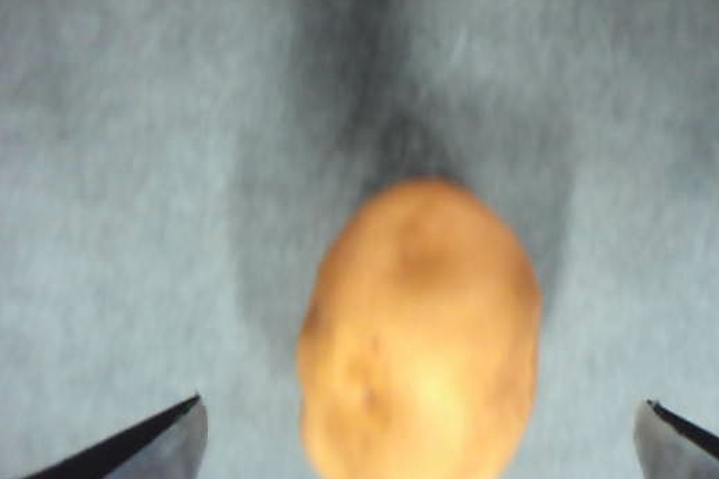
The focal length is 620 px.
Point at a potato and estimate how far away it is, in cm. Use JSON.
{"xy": [421, 364], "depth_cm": 13.9}
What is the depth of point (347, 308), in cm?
14.7
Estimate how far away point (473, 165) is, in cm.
18.3
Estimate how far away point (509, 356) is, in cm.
14.5
